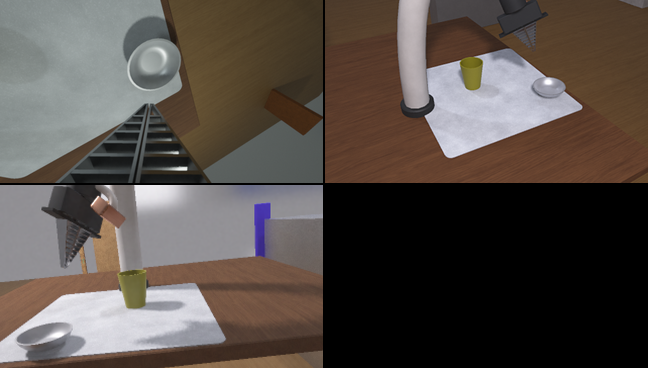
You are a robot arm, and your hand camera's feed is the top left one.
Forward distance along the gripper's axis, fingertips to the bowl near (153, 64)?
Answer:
13.4 centimetres
